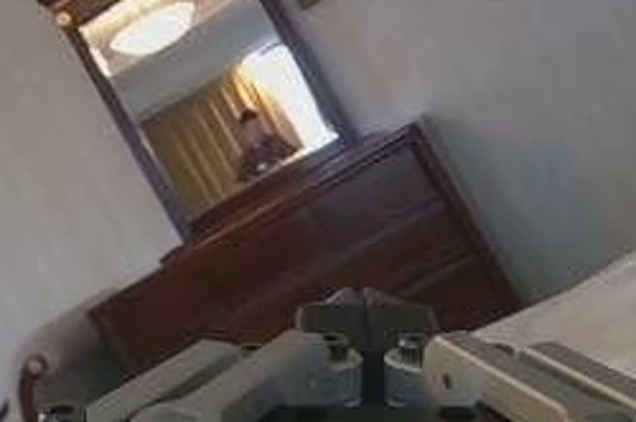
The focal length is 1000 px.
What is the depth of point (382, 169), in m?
2.876
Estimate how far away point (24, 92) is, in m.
3.535
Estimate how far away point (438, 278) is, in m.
2.859
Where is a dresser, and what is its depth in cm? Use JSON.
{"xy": [370, 212], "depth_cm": 288.9}
